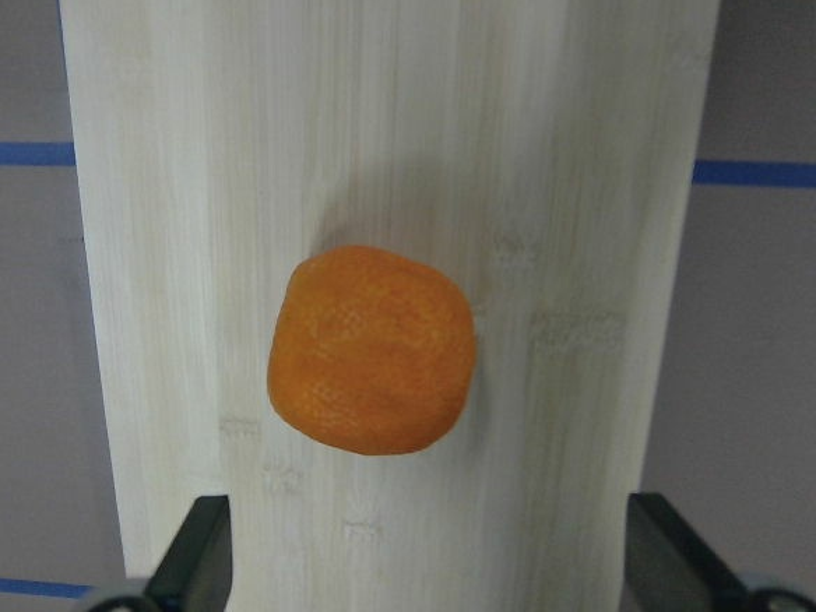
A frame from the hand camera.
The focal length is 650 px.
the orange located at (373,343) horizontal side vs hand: Left.
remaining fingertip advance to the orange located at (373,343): 52 millimetres.
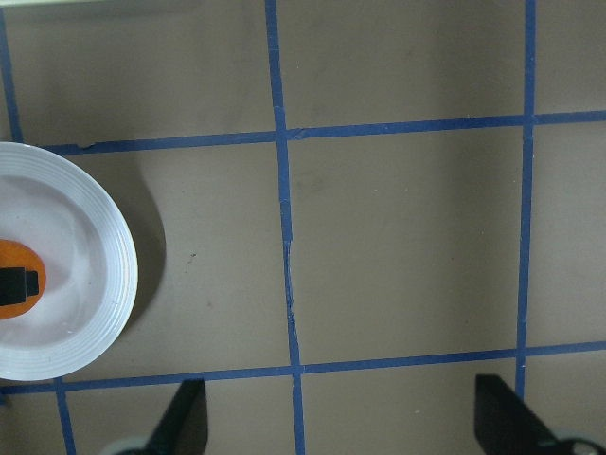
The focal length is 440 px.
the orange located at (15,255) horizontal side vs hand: Left.
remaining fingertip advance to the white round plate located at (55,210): 260 millimetres.
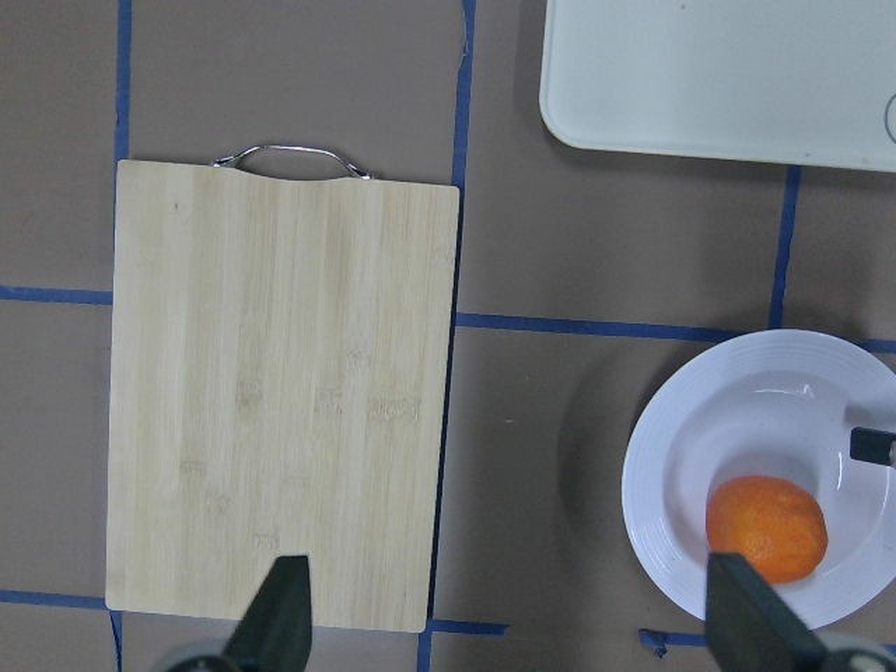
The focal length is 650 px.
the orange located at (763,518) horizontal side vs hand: Right.
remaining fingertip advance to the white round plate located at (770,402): 320 millimetres.
